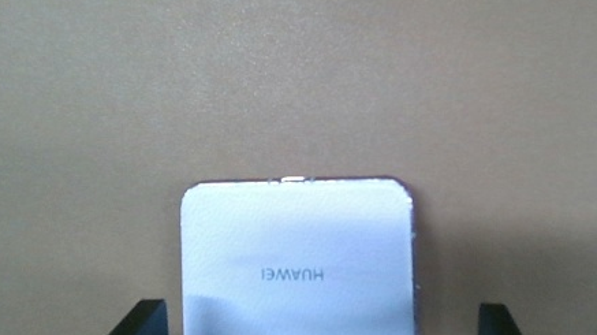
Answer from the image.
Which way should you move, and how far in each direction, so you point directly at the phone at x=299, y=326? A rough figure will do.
The horizontal and vertical correction to target the phone at x=299, y=326 is 8 mm to the left and 1 mm down.
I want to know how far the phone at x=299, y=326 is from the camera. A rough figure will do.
The phone at x=299, y=326 appears at a camera distance of 160 mm.
